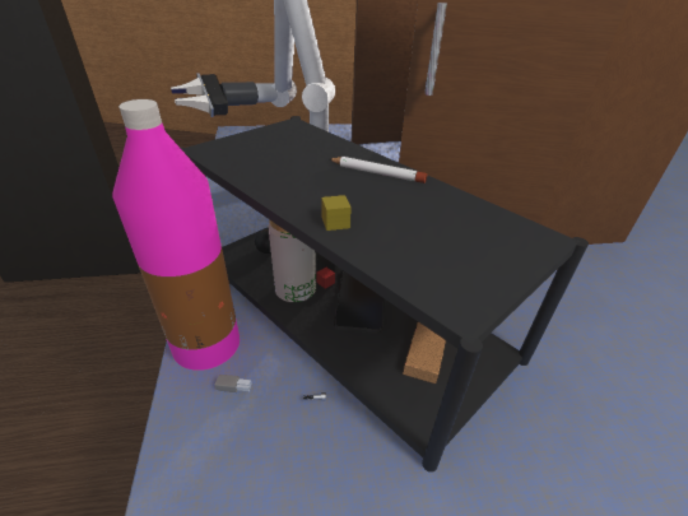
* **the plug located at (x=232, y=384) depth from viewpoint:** 485 mm
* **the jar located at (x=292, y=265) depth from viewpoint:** 548 mm
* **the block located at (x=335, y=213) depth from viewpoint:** 414 mm
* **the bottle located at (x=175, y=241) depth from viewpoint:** 398 mm
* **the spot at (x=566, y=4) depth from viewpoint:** 520 mm
